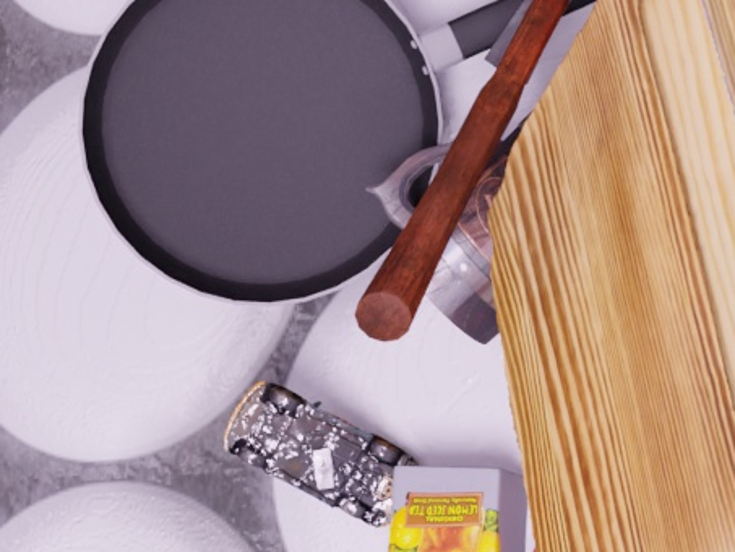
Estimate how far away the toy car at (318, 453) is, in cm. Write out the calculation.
Edge pixels: (226, 424), (393, 507)
Real span ≈ 10.5 cm
Span in pixels = √((393 − 226)² + (507 − 424)²) = 186 px
Focal length ≈ 1490 px
Depth = focal length × real span ÷ span in pixels = 1490 × 10.5 ÷ 186 = 84.1 cm
